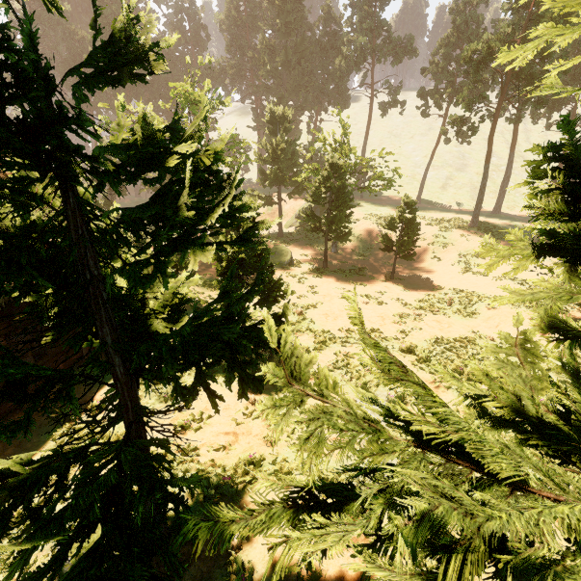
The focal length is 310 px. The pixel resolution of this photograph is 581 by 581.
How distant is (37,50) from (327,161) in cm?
2282

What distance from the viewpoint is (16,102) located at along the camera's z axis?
2185 mm

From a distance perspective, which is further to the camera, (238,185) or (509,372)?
(509,372)

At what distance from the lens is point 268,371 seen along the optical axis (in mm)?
2462

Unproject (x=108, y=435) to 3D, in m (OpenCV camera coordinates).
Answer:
(-4.64, 3.72, 7.88)

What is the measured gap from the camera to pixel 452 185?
53.2 m

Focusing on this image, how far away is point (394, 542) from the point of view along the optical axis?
1.95 meters

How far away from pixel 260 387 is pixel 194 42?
66531 mm

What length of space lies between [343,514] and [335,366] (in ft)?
32.2

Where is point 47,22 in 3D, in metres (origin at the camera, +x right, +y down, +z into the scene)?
(-37.69, -41.58, 49.77)

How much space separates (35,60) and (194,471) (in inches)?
289

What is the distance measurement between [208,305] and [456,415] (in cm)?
297

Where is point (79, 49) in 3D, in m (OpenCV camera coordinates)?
(-32.30, -36.88, 48.89)

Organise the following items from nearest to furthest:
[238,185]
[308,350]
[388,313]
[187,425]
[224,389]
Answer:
[238,185], [187,425], [224,389], [308,350], [388,313]

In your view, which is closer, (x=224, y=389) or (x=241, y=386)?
(x=241, y=386)

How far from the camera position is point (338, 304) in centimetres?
1819

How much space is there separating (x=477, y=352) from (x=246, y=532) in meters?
14.0

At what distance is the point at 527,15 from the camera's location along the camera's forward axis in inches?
1032

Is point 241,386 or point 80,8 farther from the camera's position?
point 80,8

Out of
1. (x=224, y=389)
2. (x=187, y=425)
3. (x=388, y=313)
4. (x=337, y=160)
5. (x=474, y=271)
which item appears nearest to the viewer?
(x=187, y=425)

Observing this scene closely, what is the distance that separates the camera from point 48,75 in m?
2.29

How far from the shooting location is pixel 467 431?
2.37m

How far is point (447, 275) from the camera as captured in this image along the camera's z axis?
81.8ft
